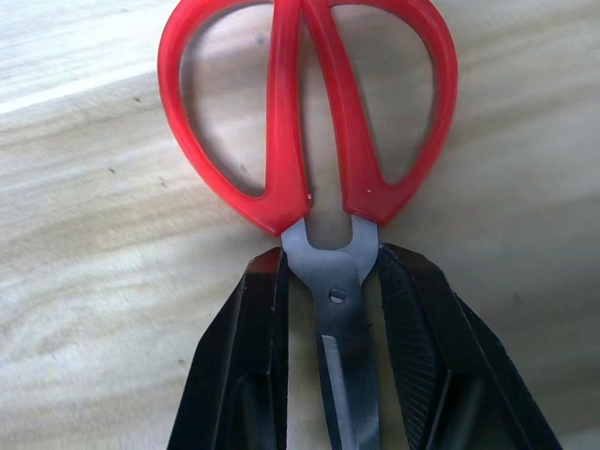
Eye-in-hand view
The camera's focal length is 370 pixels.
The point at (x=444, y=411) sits 0.06 metres from the camera.
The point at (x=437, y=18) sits 0.11 metres from the camera.
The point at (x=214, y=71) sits 0.11 metres from the camera.
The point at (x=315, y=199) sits 0.10 metres from the camera.
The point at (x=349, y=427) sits 0.09 metres from the camera.
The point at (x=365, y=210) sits 0.10 metres from the camera.
